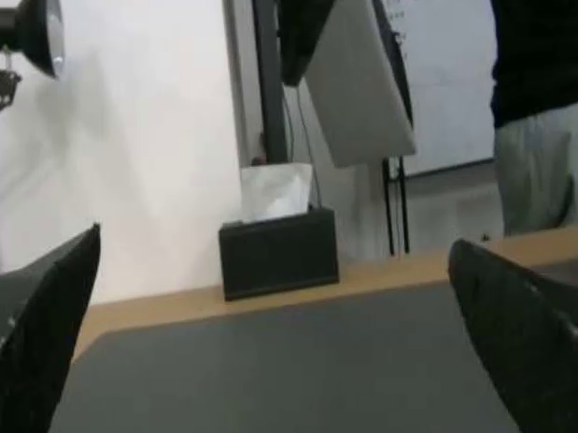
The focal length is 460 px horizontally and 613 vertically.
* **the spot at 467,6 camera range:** 2.964 meters
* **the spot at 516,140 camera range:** 1.326 meters
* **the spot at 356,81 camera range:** 2.011 meters
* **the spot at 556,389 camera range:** 0.096 meters
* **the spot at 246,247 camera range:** 0.769 meters
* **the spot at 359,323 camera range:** 0.566 meters
